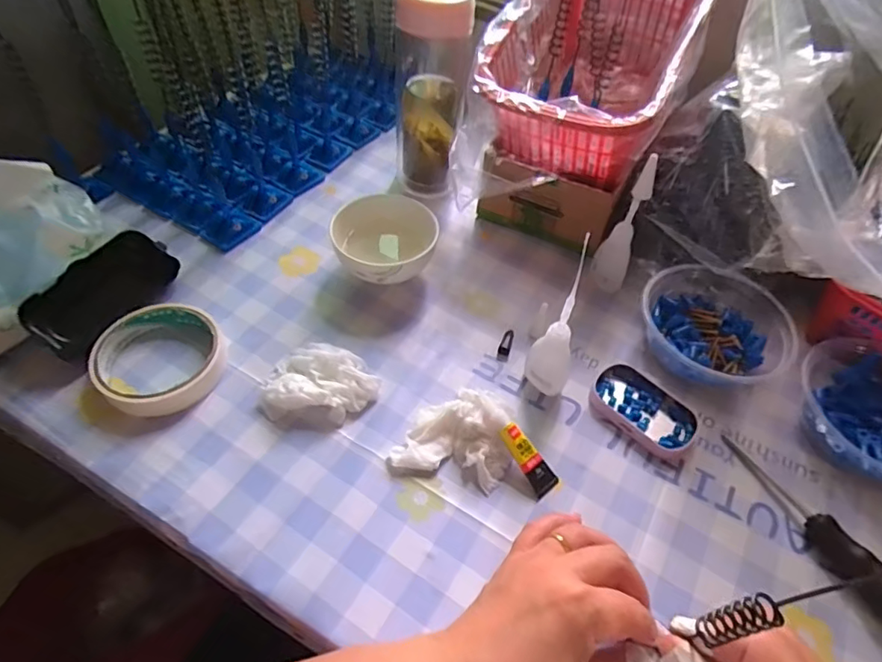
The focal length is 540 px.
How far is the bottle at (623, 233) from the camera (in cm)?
44.1
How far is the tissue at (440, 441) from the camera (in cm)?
36.9
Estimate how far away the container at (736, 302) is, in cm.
43.4
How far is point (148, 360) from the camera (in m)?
0.376
